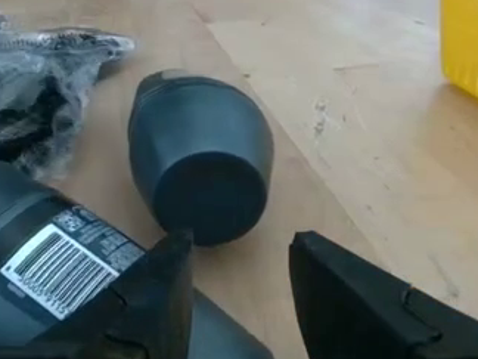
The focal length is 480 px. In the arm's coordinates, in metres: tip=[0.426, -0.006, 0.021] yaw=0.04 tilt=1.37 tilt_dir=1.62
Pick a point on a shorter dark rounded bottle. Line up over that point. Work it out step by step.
Shorter dark rounded bottle: pixel (198, 155)
Going straight down, the gripper lands at: (241, 332)
Error right in the picture ≈ -0.008 m
Error up in the picture ≈ 0.023 m
Picture right, in the arm's axes = (cos(yaw), sin(yaw)) = (cos(0.04), sin(0.04)) = (0.999, 0.040)
Picture up, in the arm's axes = (-sin(yaw), cos(yaw)) = (-0.040, 0.999)
Move = error right × picture right + error up × picture up = -0.008 × (0.999, 0.040) + 0.023 × (-0.040, 0.999) = (-0.009, 0.023) m
Goal = tip + move = (0.426, -0.006) + (-0.009, 0.023) = (0.417, 0.017) m
Distance to move = √((-0.009)² + 0.023²) = 0.025 m
Lined up already (within 0.02 m)? 0.025 ≥ 0.02, so no
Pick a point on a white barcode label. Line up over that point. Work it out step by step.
White barcode label: pixel (62, 271)
Going straight down, the gripper lands at: (241, 332)
Error right in the picture ≈ -0.038 m
Error up in the picture ≈ -0.007 m (measured in the arm's xy plane; from this camera angle, the point appears above the landing spot)
Picture right, in the arm's axes = (cos(yaw), sin(yaw)) = (cos(0.04), sin(0.04)) = (0.999, 0.040)
Picture up, in the arm's axes = (-sin(yaw), cos(yaw)) = (-0.040, 0.999)
Move = error right × picture right + error up × picture up = -0.038 × (0.999, 0.040) + (-0.007) × (-0.040, 0.999) = (-0.038, -0.009) m
Goal = tip + move = (0.426, -0.006) + (-0.038, -0.009) = (0.388, -0.015) m
Distance to move = √((-0.038)² + (-0.009)²) = 0.039 m
Lined up already (within 0.02 m)? 0.039 ≥ 0.02, so no
